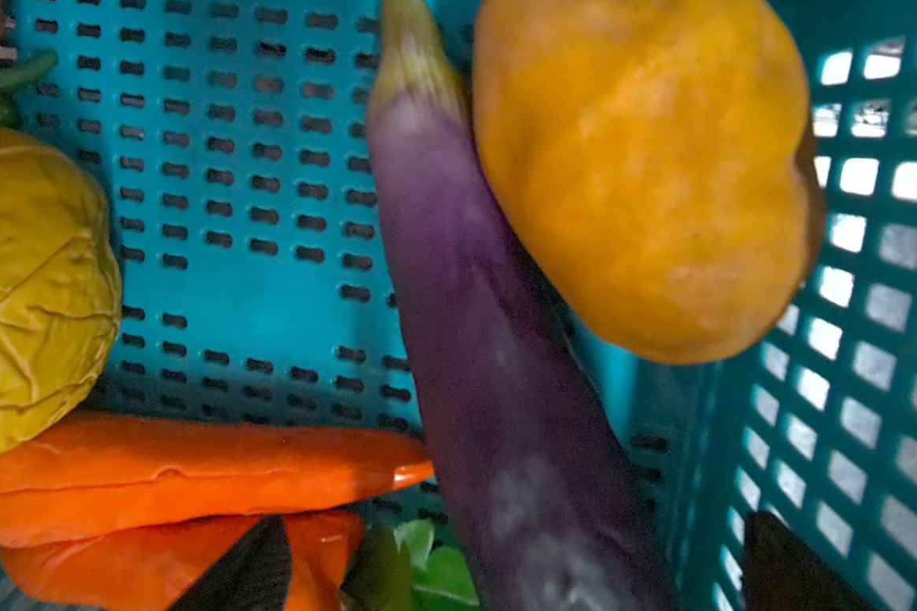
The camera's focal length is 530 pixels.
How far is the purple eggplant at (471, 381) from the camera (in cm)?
12.4
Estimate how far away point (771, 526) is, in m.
0.091
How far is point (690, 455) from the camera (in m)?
0.158
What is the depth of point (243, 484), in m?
0.151
